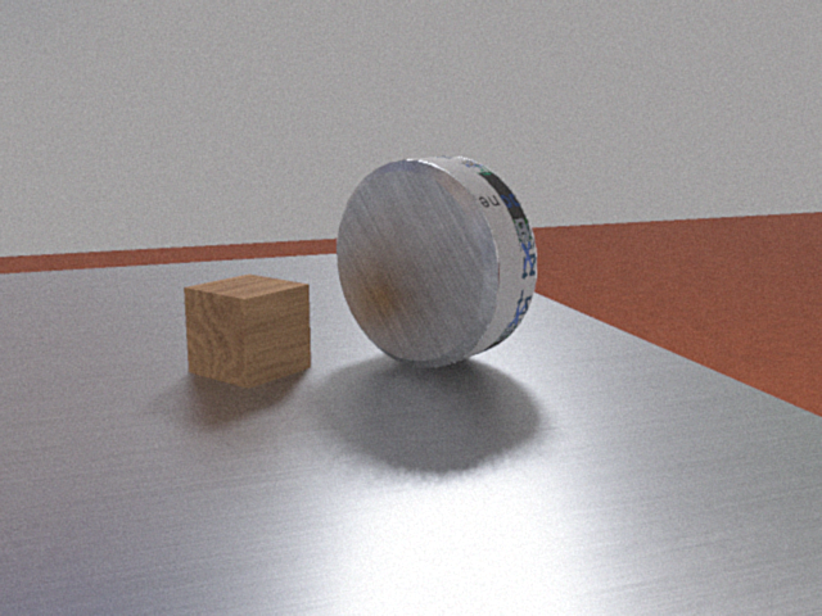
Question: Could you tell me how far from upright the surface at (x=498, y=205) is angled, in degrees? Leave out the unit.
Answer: 38

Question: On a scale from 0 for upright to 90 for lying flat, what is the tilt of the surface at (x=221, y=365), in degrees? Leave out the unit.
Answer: 0

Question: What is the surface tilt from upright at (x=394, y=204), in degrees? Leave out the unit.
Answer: 0

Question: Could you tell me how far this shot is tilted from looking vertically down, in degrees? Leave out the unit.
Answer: 77

